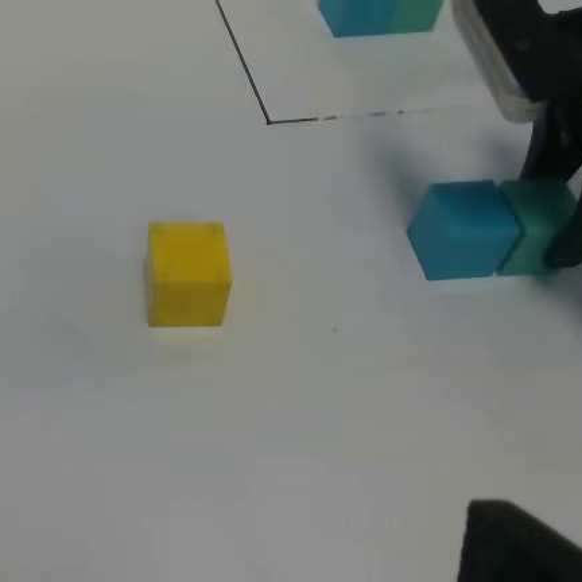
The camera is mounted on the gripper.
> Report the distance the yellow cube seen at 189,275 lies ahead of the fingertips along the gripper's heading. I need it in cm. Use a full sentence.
The forward distance from the fingertips along the tool axis to the yellow cube seen at 189,275 is 28.7 centimeters.
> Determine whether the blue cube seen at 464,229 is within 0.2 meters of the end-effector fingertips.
no
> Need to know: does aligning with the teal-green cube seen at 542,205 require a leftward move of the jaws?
no
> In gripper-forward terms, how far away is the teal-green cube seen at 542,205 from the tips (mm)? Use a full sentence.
Along where the gripper points, the separation between its tips and the teal-green cube seen at 542,205 is 348 millimeters.
